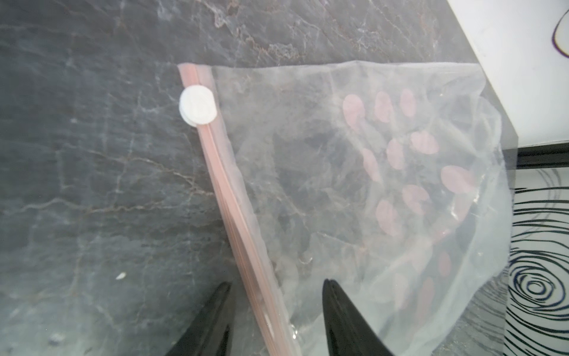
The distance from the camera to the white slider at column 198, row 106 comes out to 9.3 cm.
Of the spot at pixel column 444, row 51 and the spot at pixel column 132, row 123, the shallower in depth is the spot at pixel column 132, row 123.
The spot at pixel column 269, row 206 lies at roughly 11.1 cm from the camera.
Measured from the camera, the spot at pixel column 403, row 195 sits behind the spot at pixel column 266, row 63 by 5.4 cm.
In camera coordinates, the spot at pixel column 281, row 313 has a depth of 11.1 cm.
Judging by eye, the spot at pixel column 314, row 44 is 13.3 cm from the camera.
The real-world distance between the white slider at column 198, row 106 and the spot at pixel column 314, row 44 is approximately 9.0 cm.
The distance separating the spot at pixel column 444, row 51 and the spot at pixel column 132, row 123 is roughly 31.0 cm.
